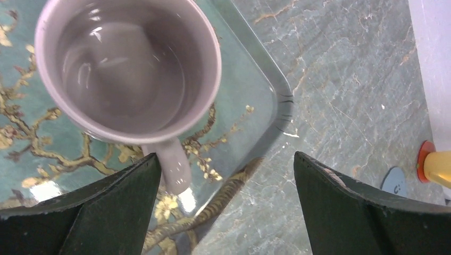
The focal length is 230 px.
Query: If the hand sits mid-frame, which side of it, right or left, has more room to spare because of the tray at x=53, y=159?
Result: Right
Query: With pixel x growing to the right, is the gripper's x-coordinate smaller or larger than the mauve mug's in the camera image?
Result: Larger
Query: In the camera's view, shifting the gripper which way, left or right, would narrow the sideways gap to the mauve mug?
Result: Left
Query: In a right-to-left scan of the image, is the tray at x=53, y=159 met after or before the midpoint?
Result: After
